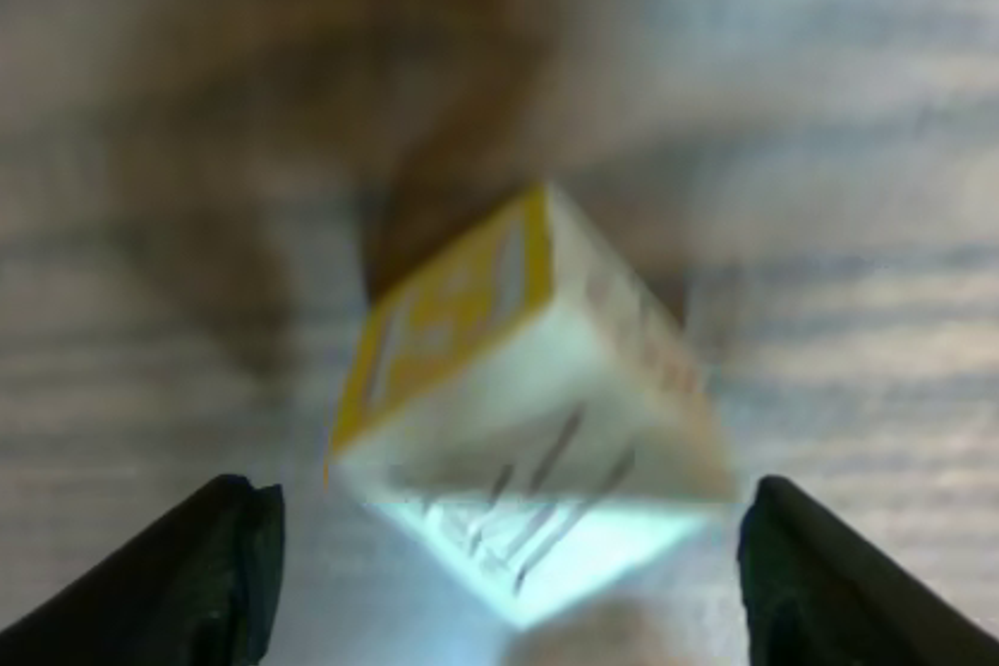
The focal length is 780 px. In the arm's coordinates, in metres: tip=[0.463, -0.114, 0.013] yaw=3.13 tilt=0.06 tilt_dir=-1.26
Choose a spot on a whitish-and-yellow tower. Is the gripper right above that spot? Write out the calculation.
Whitish-and-yellow tower: pixel (530, 410)
Going straight down, the gripper lands at: (476, 521)
Gap right in the image ≈ 0.005 m
Gap up in the image ≈ 0.026 m
Image right, in the arm's axes = (cos(yaw), sin(yaw)) = (cos(3.13), sin(3.13)) = (-1.000, 0.012)
Image up, in the arm's axes = (-sin(yaw), cos(yaw)) = (-0.012, -1.000)
Move = gap right × image right + gap up × image up = 0.005 × (-1.000, 0.012) + 0.026 × (-0.012, -1.000) = (-0.005, -0.026) m
New position = tip + move = (0.463, -0.114) + (-0.005, -0.026) = (0.458, -0.140) m
Distance to move = √((-0.005)² + (-0.026)²) = 0.026 m
Lined up (within 0.02 m)? 0.026 ≥ 0.02, so no
